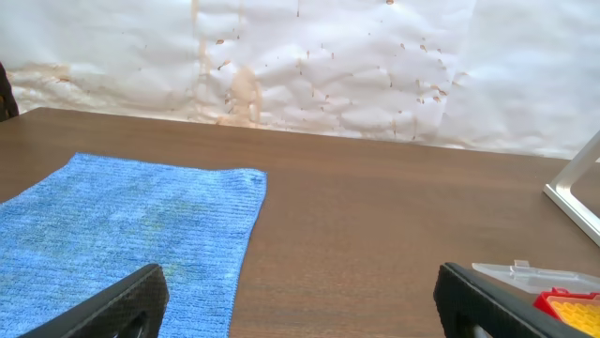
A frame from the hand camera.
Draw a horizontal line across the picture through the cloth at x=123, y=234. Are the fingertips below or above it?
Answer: below
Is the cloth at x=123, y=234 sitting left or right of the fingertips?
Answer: left
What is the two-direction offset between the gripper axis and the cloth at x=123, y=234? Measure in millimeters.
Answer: 201 mm to the left, 138 mm down
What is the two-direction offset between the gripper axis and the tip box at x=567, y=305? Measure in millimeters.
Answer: 204 mm to the right, 122 mm down
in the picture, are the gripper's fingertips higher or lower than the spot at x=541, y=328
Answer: higher
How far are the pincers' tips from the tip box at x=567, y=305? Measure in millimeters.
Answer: 260 mm
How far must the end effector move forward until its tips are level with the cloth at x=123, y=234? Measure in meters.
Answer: 0.184 m
